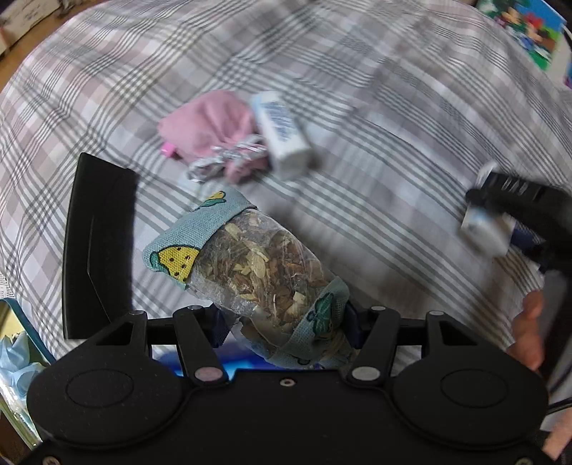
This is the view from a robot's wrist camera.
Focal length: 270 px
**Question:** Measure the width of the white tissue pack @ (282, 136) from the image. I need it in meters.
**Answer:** 0.034 m.

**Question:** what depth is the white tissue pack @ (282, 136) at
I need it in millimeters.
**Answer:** 204 mm.

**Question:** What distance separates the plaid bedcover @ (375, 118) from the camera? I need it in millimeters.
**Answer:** 278 mm.

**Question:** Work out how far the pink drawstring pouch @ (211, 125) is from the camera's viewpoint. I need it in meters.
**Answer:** 0.214 m.

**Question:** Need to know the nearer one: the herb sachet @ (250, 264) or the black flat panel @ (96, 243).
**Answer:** The herb sachet.

